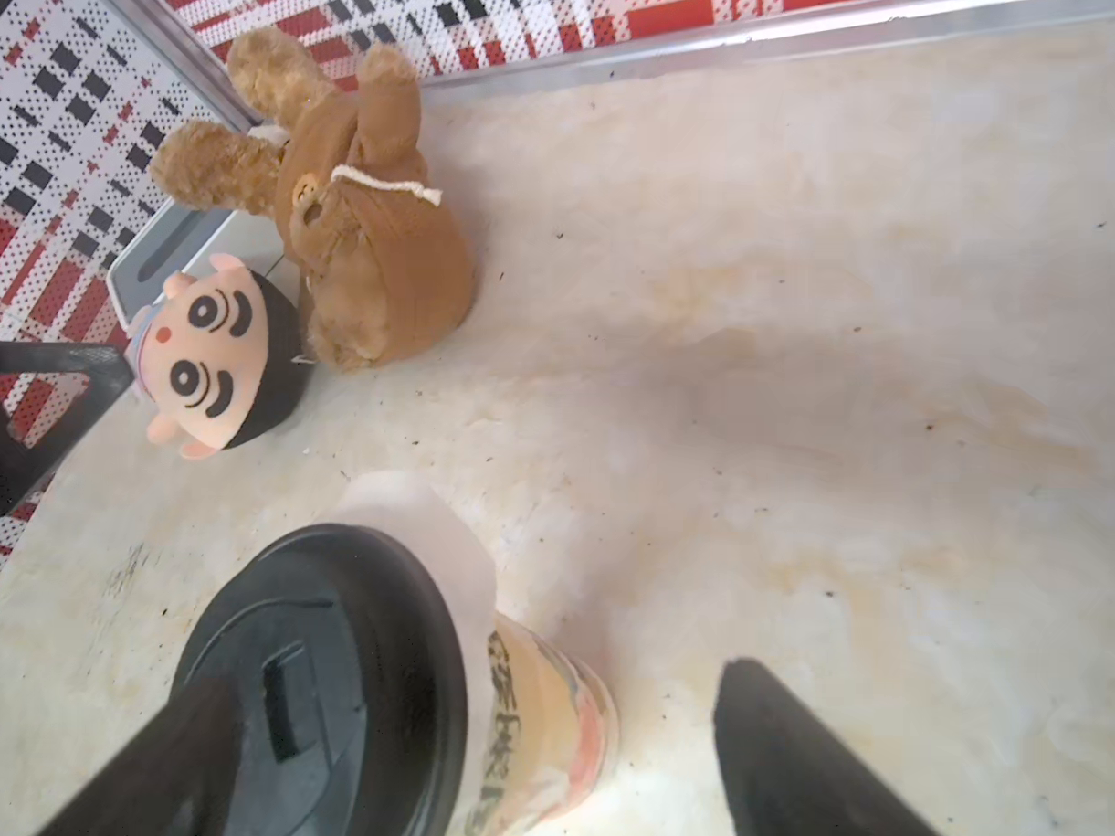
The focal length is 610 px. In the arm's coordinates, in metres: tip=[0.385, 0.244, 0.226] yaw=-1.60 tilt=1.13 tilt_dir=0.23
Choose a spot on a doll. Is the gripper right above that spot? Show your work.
Doll: pixel (215, 362)
Where the gripper would land: (724, 783)
Offset right in the image ≈ -0.268 m
Offset up in the image ≈ 0.226 m
Image right, in the arm's axes = (cos(yaw), sin(yaw)) = (cos(-1.60), sin(-1.60)) = (-0.029, -1.000)
Image up, in the arm's axes = (-sin(yaw), cos(yaw)) = (1.000, -0.029)
Move = offset right × image right + offset up × image up = -0.268 × (-0.029, -1.000) + 0.226 × (1.000, -0.029) = (0.234, 0.261) m
Goal = tip + move = (0.385, 0.244) + (0.234, 0.261) = (0.619, 0.505) m
Distance to move = √(0.234² + 0.261²) = 0.351 m
Lined up (within 0.02 m)? 0.351 ≥ 0.02, so no
